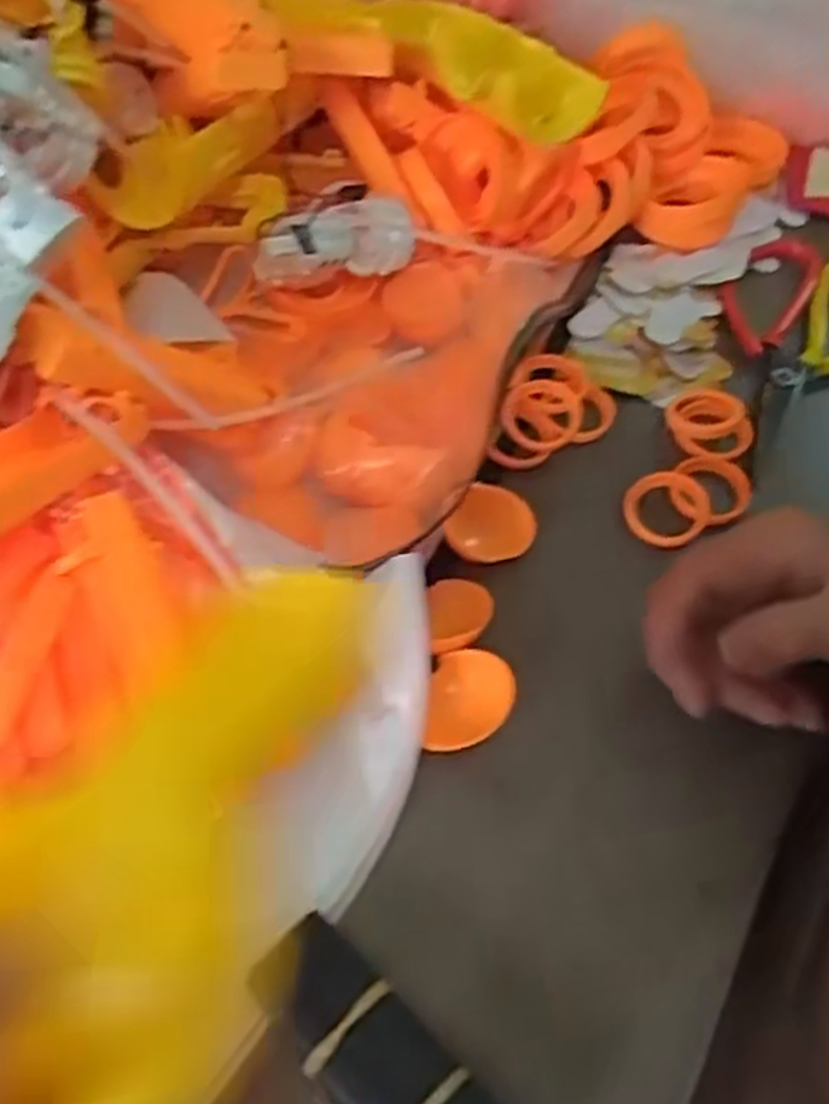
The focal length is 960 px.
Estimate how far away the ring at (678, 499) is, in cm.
42.7
